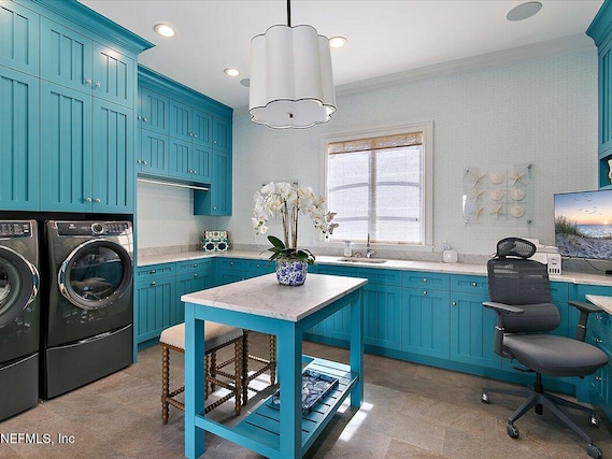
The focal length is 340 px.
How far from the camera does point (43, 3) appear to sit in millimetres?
2376

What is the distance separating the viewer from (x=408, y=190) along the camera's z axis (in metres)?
3.79

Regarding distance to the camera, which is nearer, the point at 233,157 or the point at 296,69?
the point at 296,69

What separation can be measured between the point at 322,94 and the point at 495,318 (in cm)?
238

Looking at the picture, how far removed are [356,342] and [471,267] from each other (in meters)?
1.51

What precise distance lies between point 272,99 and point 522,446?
2.41m

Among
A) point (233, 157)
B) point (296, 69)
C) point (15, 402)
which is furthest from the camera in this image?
point (233, 157)

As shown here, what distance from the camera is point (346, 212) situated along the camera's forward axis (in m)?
4.11

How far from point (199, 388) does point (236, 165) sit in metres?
3.56

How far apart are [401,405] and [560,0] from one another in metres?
3.14

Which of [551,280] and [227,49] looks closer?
[551,280]

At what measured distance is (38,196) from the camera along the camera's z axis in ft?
7.86

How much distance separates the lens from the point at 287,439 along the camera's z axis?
5.24ft

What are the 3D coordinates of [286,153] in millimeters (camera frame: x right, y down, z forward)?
(-259, -1015, 4472)

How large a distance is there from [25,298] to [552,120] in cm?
450

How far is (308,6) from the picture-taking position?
249 cm

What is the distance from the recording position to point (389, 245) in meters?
3.86

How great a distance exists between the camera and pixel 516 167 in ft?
10.7

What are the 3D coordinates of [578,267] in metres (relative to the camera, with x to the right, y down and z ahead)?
(2.40, 0.33, 3.01)

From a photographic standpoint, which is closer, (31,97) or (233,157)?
(31,97)

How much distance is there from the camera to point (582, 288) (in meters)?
2.53

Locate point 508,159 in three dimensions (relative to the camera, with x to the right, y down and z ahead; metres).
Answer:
(1.96, -0.68, 3.30)

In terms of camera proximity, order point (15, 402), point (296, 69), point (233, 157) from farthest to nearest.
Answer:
point (233, 157)
point (15, 402)
point (296, 69)
